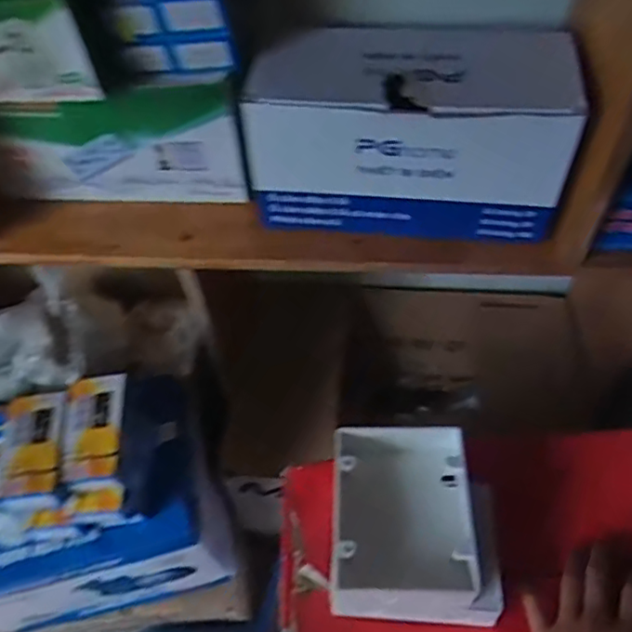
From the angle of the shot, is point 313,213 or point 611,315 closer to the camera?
point 313,213

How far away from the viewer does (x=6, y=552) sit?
2.113 ft

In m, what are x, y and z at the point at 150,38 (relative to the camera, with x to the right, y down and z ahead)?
(-0.142, -0.237, 0.521)

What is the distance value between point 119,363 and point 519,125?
627mm

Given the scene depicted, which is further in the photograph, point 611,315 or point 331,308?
point 331,308

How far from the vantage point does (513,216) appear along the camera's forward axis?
577 millimetres

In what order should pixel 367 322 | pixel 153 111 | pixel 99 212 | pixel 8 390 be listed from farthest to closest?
pixel 367 322, pixel 8 390, pixel 99 212, pixel 153 111

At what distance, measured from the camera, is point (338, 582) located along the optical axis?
0.454 m

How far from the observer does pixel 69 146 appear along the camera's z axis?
23.97 inches

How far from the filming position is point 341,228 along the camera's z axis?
62.0 centimetres

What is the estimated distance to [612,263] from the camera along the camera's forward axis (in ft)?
1.980

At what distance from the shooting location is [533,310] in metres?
0.912

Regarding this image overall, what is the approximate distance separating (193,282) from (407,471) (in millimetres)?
287

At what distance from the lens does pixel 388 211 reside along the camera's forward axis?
0.596m

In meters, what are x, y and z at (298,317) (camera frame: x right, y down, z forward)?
(-0.023, 0.002, 0.826)

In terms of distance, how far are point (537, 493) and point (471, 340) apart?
0.338 meters

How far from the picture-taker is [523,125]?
1.675ft

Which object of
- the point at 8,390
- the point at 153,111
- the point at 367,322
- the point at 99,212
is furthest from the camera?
the point at 367,322

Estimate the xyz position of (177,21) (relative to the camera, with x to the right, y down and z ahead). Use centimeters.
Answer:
(-11.3, -24.2, 50.2)

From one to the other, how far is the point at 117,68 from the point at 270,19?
285 millimetres

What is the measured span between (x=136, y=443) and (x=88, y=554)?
14.3 cm

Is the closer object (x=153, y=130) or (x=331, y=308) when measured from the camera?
(x=153, y=130)

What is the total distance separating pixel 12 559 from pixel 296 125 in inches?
20.90
